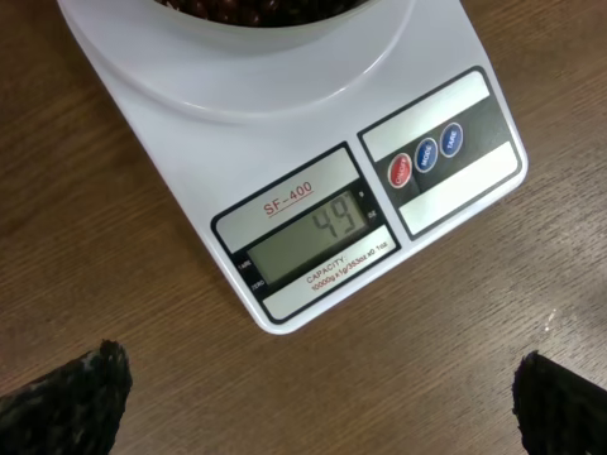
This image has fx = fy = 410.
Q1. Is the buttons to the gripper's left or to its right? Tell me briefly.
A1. For the buttons, it's right.

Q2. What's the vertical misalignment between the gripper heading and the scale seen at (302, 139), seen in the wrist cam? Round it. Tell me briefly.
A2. Should be 3 centimetres up.

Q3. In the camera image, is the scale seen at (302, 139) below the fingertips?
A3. No.

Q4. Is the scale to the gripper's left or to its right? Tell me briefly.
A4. Left, I think.

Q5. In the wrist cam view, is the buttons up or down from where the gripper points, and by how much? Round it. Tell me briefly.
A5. It's 2 centimetres up.

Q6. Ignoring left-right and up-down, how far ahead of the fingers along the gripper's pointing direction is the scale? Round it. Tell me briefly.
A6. 10 centimetres along the approach axis.

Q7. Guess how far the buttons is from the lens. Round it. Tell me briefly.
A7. Maybe 19 centimetres.

